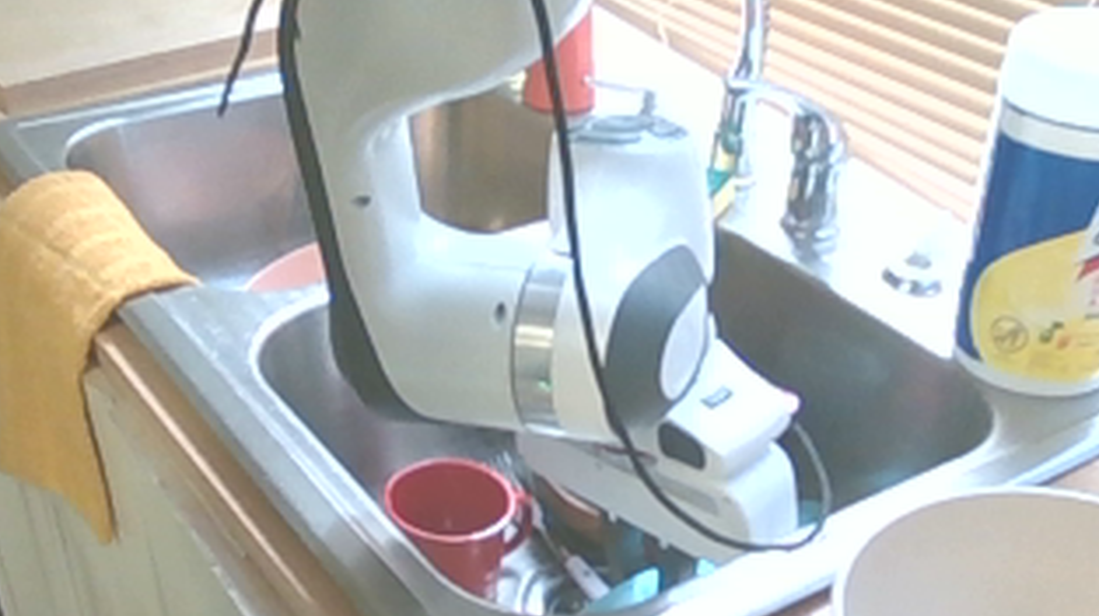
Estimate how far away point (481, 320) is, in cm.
64.4
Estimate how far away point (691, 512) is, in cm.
78.6
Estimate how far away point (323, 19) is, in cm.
50.6
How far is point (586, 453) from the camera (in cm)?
83.4
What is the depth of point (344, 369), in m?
0.70
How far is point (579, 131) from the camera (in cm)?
67.3
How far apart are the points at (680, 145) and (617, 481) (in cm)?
22.5
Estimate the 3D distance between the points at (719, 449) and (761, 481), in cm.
3.8
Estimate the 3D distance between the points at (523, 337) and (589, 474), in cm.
22.2
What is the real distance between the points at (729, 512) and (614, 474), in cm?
9.0
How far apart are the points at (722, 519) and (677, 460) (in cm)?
4.9
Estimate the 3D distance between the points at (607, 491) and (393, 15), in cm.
40.2
